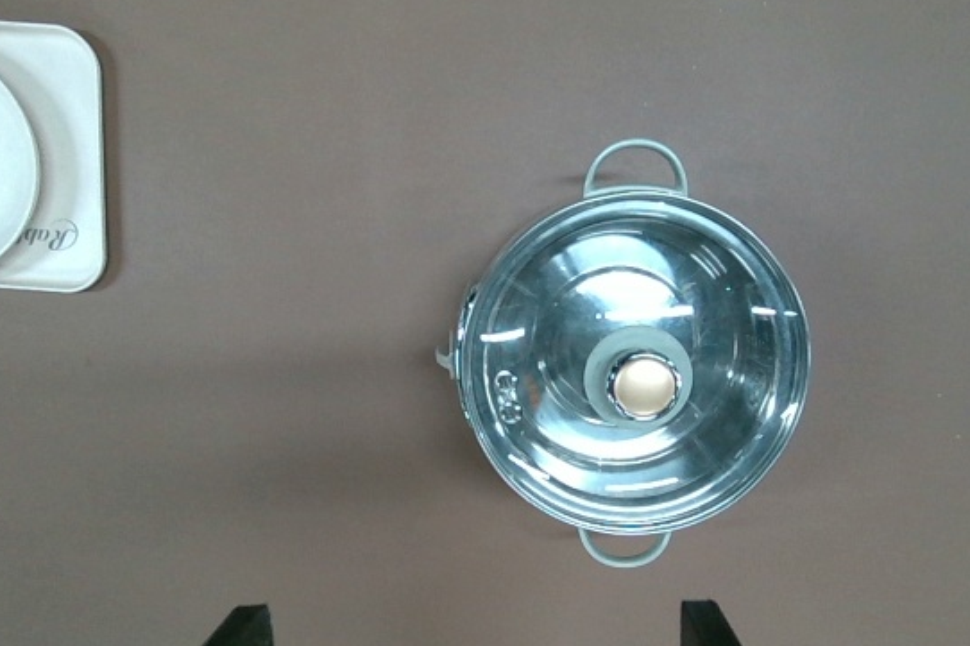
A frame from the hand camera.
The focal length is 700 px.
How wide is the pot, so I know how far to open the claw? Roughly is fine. 24 cm
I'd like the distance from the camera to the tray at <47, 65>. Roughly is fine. 57 cm
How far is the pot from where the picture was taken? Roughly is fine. 43 cm
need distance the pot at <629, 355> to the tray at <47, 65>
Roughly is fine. 54 cm
